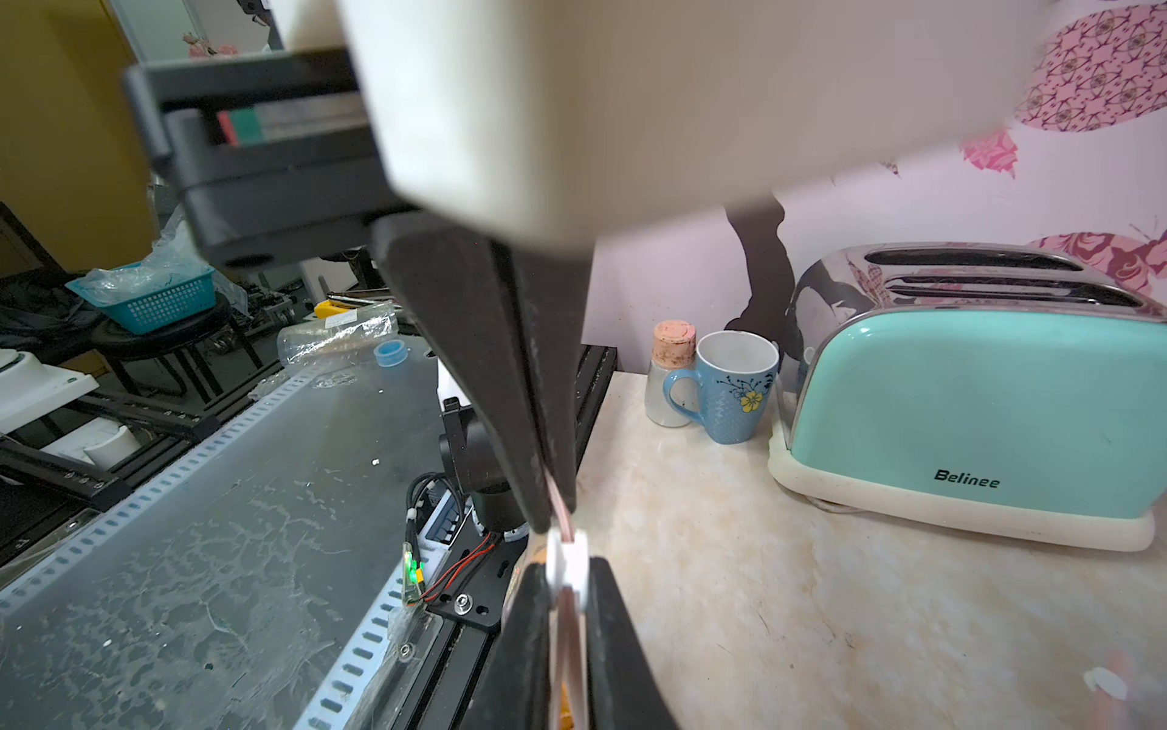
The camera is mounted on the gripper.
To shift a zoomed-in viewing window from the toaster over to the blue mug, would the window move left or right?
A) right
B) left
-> B
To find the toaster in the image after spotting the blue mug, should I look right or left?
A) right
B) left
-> A
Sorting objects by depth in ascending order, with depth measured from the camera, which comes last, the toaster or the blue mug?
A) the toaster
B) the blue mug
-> B
